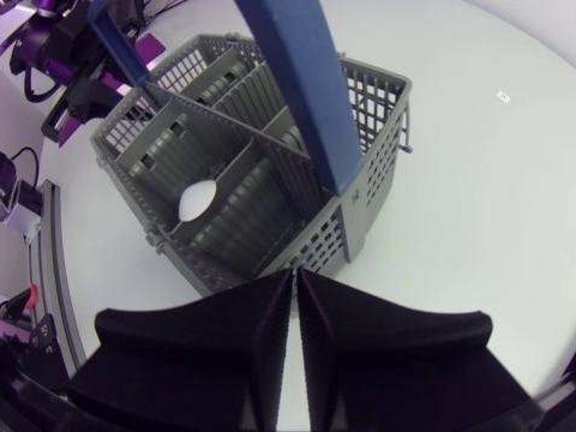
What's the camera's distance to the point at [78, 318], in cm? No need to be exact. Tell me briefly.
From the viewpoint of this photo, the point at [78, 318] is 26 cm away.
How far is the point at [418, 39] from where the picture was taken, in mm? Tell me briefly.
From the viewpoint of this photo, the point at [418, 39] is 313 mm away.
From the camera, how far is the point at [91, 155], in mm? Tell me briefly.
Looking through the camera, the point at [91, 155] is about 397 mm away.
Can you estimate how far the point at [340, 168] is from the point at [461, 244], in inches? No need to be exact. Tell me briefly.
A string stretched from the point at [461, 244] to the point at [340, 168] would measure 6 in.
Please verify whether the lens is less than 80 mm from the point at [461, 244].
no
